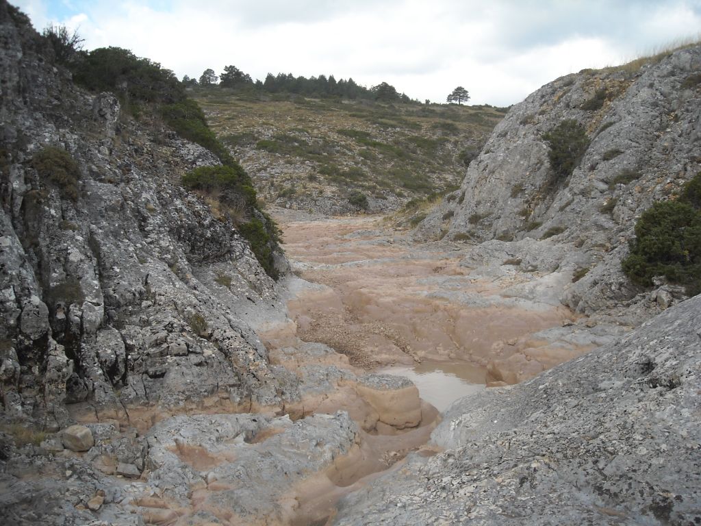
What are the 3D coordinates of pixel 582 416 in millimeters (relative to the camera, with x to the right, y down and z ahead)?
(3156, 2084, 6664)

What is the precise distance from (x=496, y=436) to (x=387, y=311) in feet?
29.7

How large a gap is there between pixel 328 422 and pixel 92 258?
18.5 ft

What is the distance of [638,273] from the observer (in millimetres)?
13578

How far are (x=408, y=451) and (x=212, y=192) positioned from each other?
10521mm

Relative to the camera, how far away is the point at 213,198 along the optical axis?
15781 millimetres

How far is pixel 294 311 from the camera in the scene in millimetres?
15555

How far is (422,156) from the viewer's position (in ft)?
197

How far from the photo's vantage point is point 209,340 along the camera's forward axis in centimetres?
996

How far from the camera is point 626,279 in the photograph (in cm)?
1380

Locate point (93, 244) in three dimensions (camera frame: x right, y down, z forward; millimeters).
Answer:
(-5372, -379, 10227)

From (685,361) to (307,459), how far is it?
5570 millimetres

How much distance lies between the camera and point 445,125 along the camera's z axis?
69375 millimetres

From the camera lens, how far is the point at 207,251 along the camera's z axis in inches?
570

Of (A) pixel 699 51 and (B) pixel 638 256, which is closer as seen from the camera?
(B) pixel 638 256

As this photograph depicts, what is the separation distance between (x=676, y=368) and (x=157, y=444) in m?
7.29

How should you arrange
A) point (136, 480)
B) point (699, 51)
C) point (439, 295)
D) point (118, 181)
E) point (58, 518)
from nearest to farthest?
point (58, 518) → point (136, 480) → point (118, 181) → point (439, 295) → point (699, 51)

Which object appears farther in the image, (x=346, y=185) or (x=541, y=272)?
(x=346, y=185)

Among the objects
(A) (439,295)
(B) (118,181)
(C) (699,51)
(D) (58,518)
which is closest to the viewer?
(D) (58,518)

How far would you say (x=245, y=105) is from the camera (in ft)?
228

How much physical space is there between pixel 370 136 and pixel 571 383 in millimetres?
56586

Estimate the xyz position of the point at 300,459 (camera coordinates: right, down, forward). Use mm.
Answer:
(-800, 3117, 7777)
